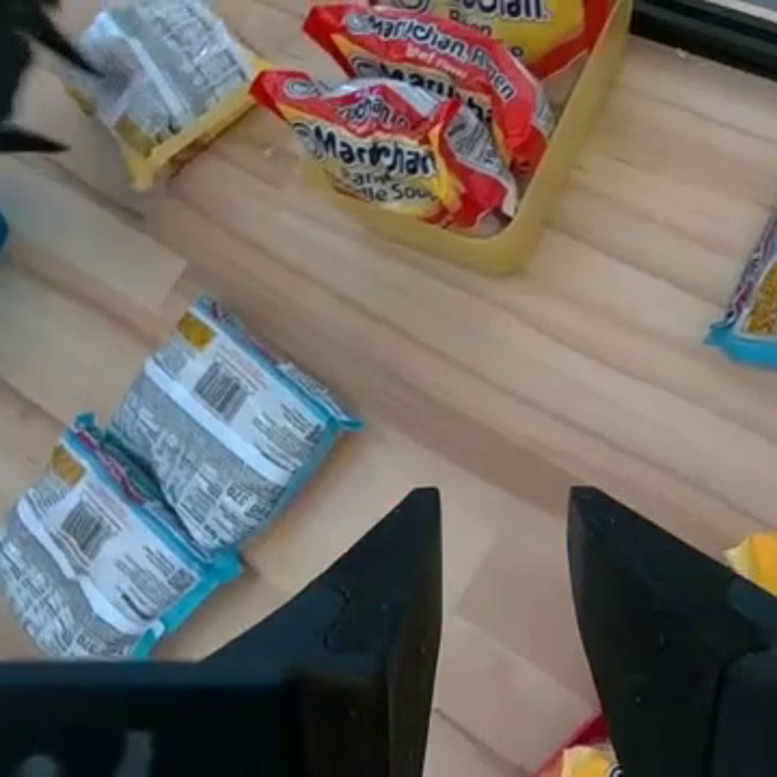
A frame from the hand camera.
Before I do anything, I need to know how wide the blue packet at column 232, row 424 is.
It's about 11.7 cm across.
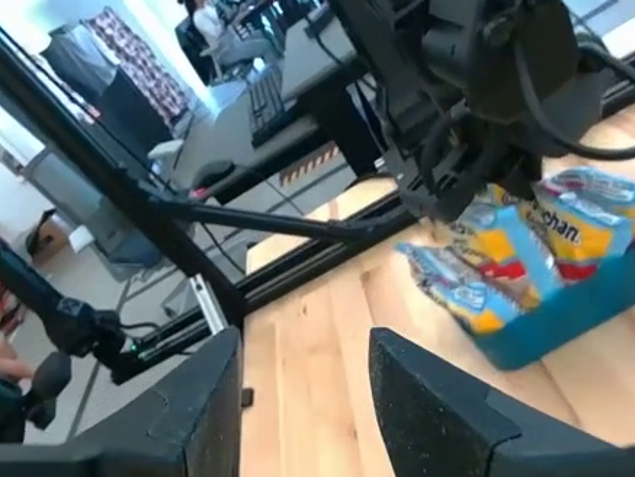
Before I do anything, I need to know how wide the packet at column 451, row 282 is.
It's about 4.1 cm across.
